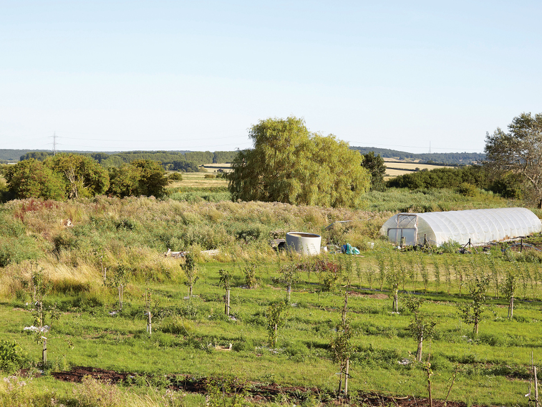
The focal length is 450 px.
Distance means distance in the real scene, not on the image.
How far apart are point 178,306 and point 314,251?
9.13 m

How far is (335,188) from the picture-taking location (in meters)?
43.3

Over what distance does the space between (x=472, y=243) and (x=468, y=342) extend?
17.6 metres

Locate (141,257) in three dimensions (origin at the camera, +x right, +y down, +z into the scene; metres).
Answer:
(-4.84, 2.02, 17.04)

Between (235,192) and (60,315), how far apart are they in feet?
104

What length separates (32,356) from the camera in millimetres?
8888

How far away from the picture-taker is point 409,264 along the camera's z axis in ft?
64.1

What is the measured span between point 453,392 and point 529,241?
947 inches

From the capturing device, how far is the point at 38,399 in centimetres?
657

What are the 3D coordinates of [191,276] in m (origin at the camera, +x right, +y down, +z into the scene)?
(-2.37, 2.16, 13.48)

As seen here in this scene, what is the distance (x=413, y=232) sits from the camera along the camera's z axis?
24.9 metres

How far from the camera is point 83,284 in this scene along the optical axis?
14.1 metres

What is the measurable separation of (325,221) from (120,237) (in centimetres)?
1266

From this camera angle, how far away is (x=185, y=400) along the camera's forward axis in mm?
7141

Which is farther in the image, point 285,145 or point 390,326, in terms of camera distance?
point 285,145

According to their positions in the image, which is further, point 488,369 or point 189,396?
point 488,369

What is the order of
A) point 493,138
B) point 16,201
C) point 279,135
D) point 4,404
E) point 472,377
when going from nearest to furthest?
1. point 4,404
2. point 472,377
3. point 16,201
4. point 279,135
5. point 493,138

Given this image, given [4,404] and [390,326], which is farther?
[390,326]

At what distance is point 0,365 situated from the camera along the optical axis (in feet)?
26.9

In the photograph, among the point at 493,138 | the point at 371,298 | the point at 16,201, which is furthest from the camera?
the point at 493,138

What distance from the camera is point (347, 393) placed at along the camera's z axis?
754 centimetres

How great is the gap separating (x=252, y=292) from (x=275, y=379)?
21.1 feet

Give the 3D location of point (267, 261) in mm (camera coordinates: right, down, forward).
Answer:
(-157, 2456, 19312)
